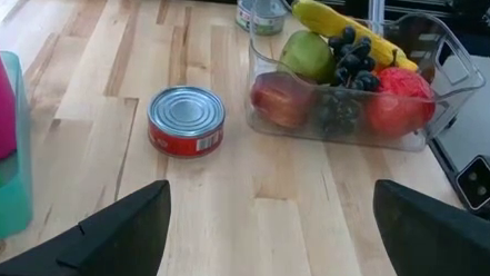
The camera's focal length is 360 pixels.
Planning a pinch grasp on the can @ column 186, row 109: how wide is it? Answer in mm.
78 mm
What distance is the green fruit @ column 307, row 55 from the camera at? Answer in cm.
45 cm
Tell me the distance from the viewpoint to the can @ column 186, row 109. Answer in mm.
395 mm
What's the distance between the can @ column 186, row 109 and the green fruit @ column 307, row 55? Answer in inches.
7 in
